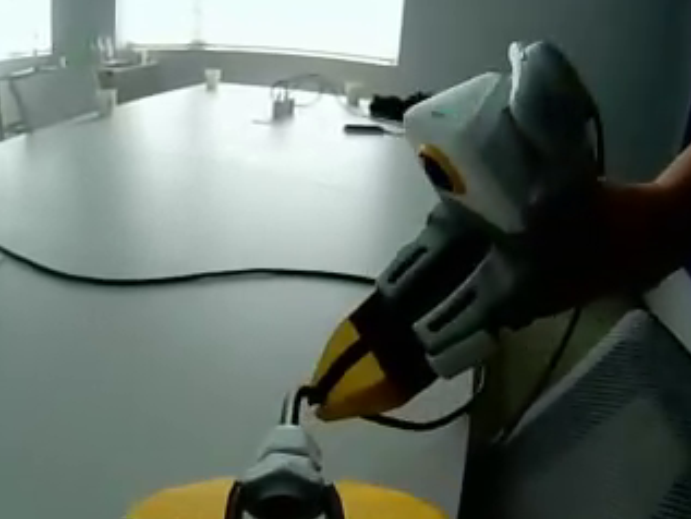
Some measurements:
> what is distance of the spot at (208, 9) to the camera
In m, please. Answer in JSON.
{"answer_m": 2.43}
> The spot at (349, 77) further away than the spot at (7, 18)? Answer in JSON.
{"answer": false}
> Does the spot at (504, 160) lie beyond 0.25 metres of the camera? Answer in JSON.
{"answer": false}
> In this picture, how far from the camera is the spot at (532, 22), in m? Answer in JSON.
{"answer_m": 1.92}
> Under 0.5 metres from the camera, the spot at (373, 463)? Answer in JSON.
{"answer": true}
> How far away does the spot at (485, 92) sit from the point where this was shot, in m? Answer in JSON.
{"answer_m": 0.18}
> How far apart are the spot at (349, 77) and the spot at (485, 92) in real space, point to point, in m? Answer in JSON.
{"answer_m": 2.34}
